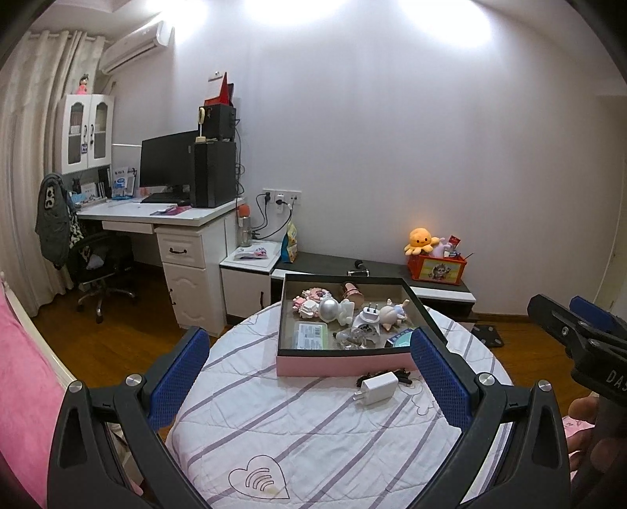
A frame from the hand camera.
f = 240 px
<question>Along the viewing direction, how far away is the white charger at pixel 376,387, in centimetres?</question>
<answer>about 29.1 centimetres</answer>
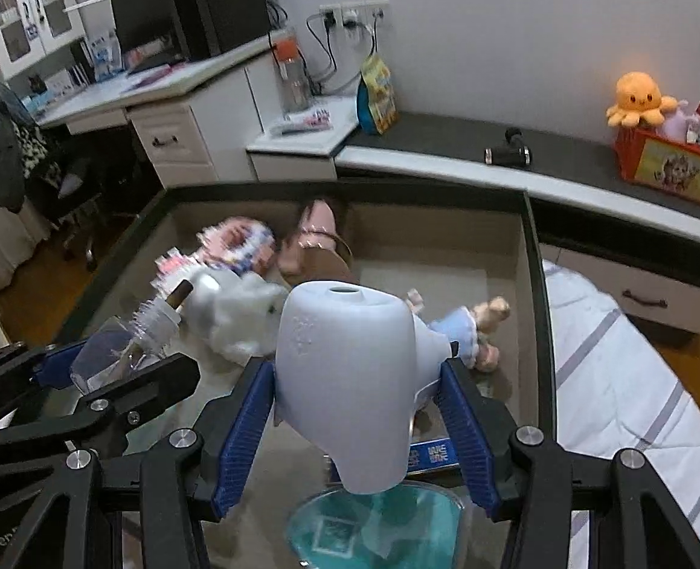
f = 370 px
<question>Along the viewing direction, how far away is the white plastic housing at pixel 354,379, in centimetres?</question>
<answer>about 9.0 centimetres</answer>
